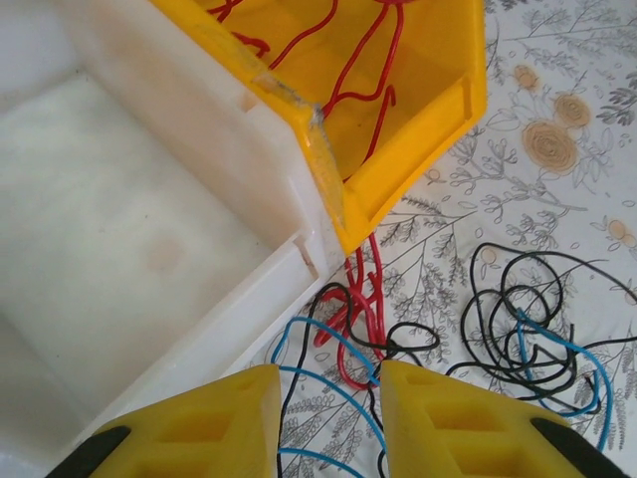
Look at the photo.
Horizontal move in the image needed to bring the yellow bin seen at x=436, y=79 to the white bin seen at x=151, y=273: left.
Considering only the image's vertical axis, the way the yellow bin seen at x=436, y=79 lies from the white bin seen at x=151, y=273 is up.
